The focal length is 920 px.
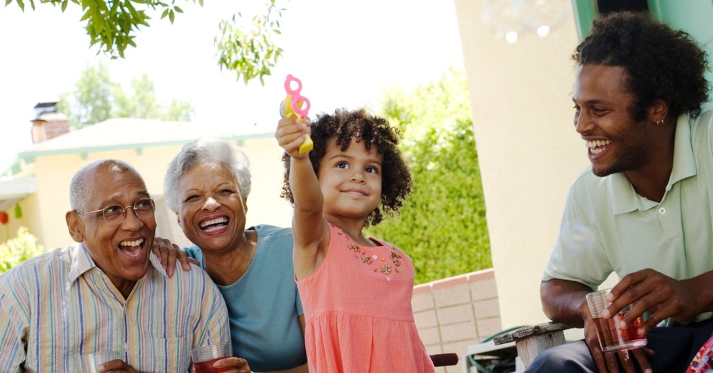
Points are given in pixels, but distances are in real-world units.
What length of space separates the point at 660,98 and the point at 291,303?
146 centimetres

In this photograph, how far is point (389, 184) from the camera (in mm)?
3535

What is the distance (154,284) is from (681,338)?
68.6 inches

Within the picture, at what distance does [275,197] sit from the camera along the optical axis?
16.9 meters

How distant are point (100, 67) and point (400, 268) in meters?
48.4

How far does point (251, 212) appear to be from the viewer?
1643 cm

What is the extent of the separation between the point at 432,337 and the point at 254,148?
9908 millimetres

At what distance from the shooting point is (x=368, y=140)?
127 inches

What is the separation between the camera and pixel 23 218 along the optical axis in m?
16.6

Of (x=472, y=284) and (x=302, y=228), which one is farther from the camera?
(x=472, y=284)

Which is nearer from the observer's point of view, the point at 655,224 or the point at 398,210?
the point at 655,224

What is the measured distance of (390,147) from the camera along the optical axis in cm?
341

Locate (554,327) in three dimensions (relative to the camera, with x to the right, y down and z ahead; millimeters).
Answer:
(617, 438, 2851)

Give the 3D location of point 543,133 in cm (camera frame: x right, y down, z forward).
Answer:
(110, -31, 538)

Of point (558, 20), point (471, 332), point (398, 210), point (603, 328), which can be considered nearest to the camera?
point (603, 328)

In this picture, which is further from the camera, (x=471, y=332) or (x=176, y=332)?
(x=471, y=332)

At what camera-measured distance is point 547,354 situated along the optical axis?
8.60 ft

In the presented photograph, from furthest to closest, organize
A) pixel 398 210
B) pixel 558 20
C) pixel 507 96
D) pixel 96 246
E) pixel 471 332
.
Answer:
pixel 471 332 → pixel 507 96 → pixel 558 20 → pixel 398 210 → pixel 96 246

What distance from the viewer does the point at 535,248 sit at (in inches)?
219

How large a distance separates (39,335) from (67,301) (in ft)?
0.47

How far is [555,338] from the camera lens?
2907 mm

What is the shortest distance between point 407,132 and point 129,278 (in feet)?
21.7

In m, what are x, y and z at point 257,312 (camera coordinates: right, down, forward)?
(-0.36, 0.46, 3.33)
